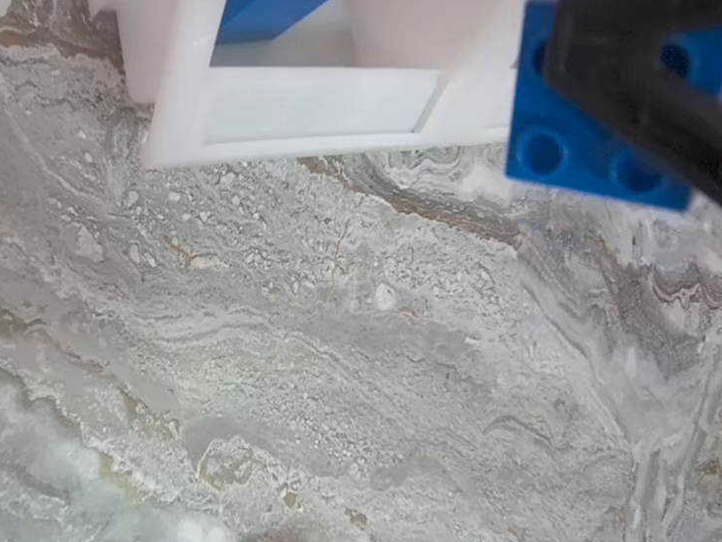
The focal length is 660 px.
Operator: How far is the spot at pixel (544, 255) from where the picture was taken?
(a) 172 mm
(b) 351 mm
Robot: b
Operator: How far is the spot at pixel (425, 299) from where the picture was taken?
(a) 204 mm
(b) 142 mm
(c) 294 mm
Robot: c
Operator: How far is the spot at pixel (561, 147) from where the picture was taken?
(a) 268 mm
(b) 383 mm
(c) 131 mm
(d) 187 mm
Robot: c
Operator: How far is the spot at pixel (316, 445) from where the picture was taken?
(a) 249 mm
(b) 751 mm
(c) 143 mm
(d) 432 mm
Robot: a
